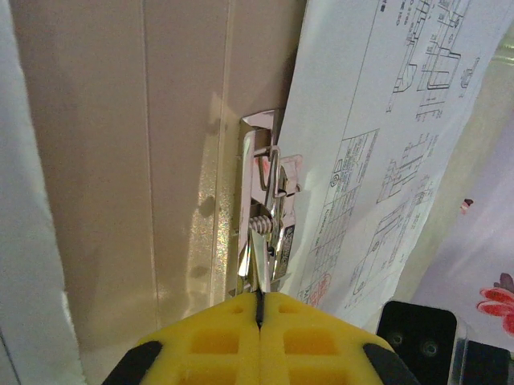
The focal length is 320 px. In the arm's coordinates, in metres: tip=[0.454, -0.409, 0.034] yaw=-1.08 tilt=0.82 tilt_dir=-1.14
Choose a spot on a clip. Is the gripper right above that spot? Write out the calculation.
Clip: at (265, 200)
Going straight down, the gripper lands at: (242, 277)
Error right in the image ≈ 0.014 m
Error up in the image ≈ 0.021 m
Image right, in the arm's axes = (cos(yaw), sin(yaw)) = (cos(-1.08), sin(-1.08)) = (0.471, -0.882)
Image up, in the arm's axes = (-sin(yaw), cos(yaw)) = (0.882, 0.471)
Move = error right · image right + error up · image up = 0.014 · (0.471, -0.882) + 0.021 · (0.882, 0.471) = (0.025, -0.002) m
Goal = tip + move = (0.454, -0.409) + (0.025, -0.002) = (0.479, -0.411) m
Length of the move = √(0.025² + (-0.002)²) = 0.025 m
Lined up (within 0.02 m)? 0.025 ≥ 0.02, so no
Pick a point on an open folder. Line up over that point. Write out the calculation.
Open folder: at (120, 160)
Going straight down, the gripper lands at: (242, 277)
Error right in the image ≈ -0.026 m
Error up in the image ≈ 0.048 m
Image right, in the arm's axes = (cos(yaw), sin(yaw)) = (cos(-1.08), sin(-1.08)) = (0.471, -0.882)
Image up, in the arm's axes = (-sin(yaw), cos(yaw)) = (0.882, 0.471)
Move = error right · image right + error up · image up = -0.026 · (0.471, -0.882) + 0.048 · (0.882, 0.471) = (0.030, 0.046) m
Goal = tip + move = (0.454, -0.409) + (0.030, 0.046) = (0.484, -0.363) m
Length of the move = √(0.030² + 0.046²) = 0.055 m
Lined up before moving (within 0.02 m)? 0.055 ≥ 0.02, so no
